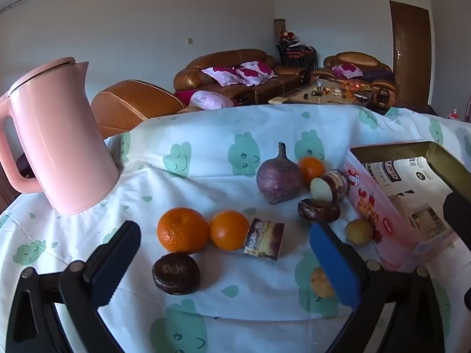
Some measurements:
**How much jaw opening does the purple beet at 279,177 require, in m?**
0.048 meters

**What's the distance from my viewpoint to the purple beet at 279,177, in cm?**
20.1 centimeters

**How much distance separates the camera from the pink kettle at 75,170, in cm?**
23.3 centimeters

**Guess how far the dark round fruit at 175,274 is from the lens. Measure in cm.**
13.8 centimeters

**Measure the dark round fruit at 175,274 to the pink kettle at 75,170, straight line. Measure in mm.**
212 millimeters

